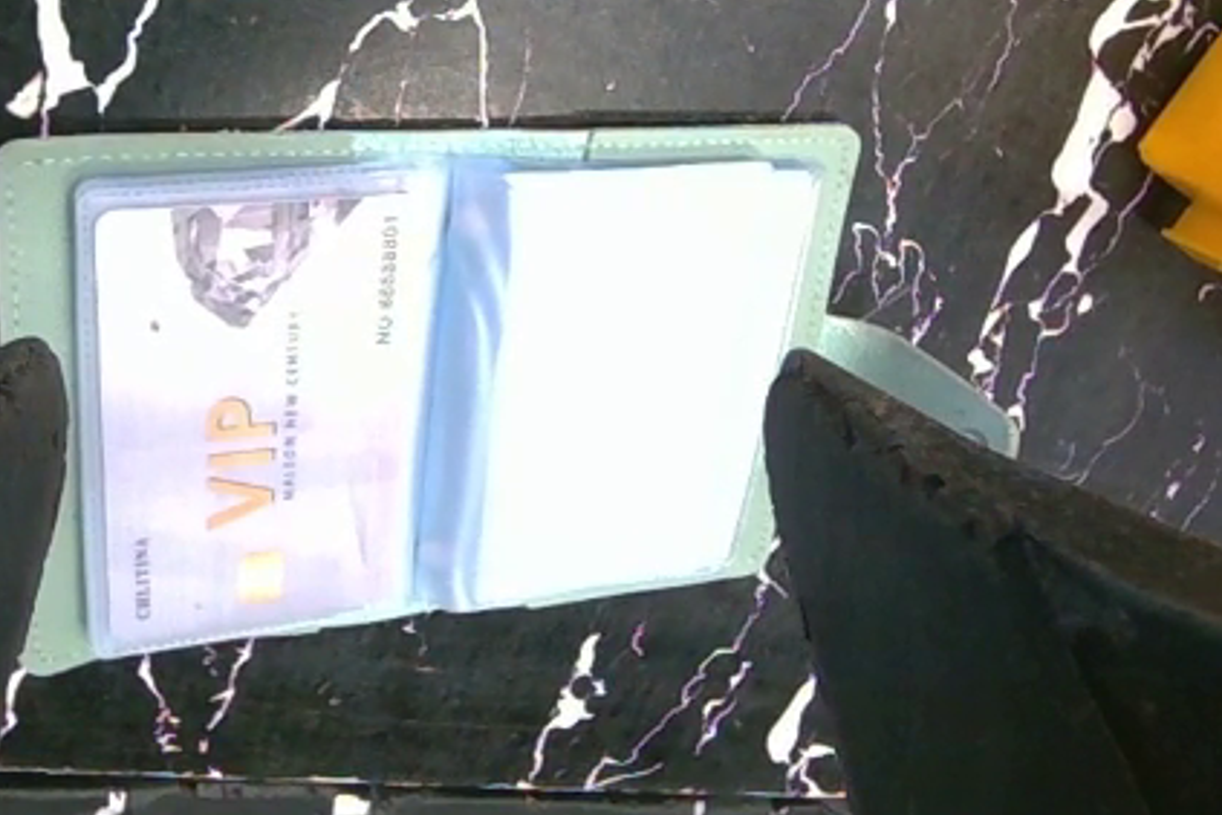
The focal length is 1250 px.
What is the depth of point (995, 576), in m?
0.089
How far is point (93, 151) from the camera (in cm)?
20.0
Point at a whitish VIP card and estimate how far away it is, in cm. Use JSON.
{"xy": [261, 281], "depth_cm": 21.0}
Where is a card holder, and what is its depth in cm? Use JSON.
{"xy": [67, 180], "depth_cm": 20.0}
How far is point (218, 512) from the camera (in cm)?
22.5
